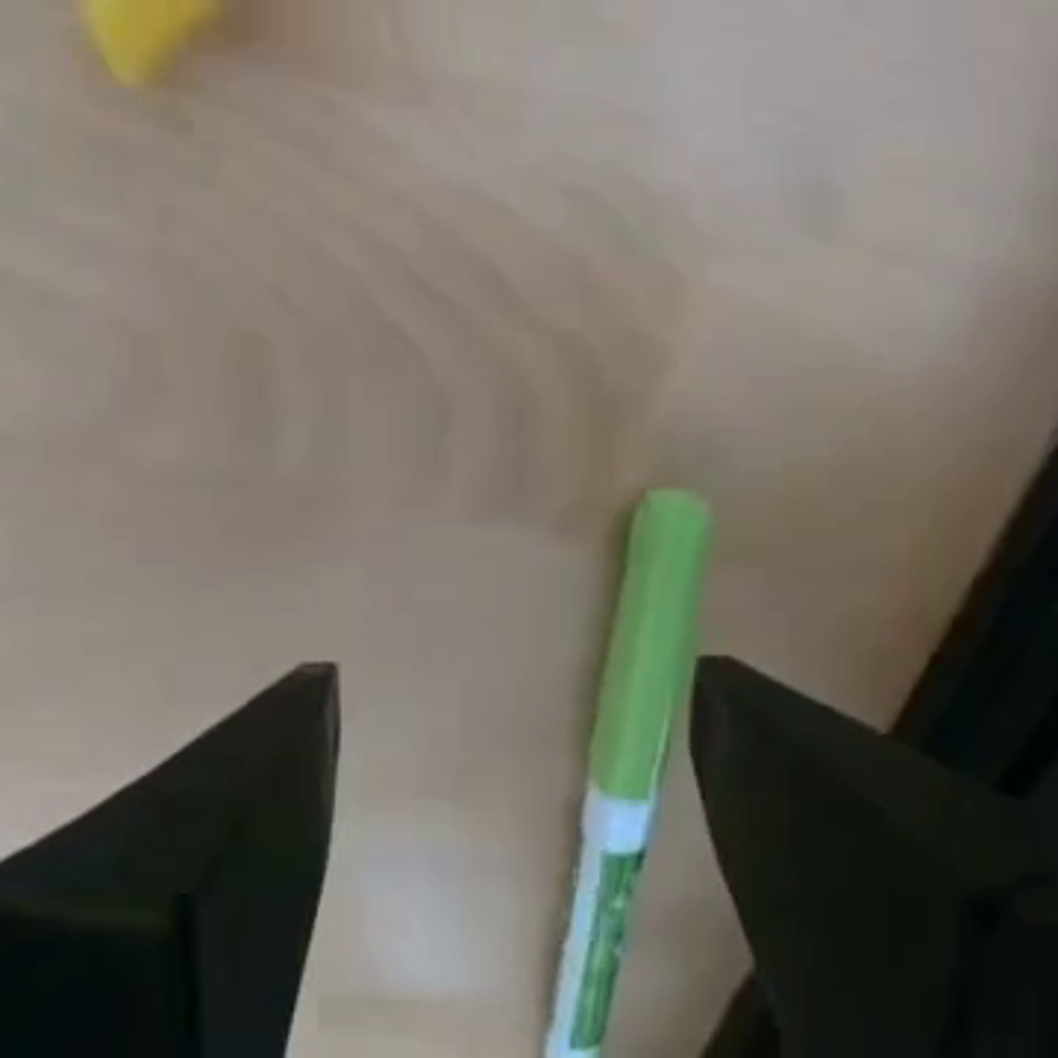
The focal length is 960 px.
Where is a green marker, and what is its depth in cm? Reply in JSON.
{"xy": [668, 539], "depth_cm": 15.7}
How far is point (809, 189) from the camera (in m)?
0.14
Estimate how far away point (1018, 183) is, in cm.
15.3
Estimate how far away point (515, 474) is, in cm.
15.1
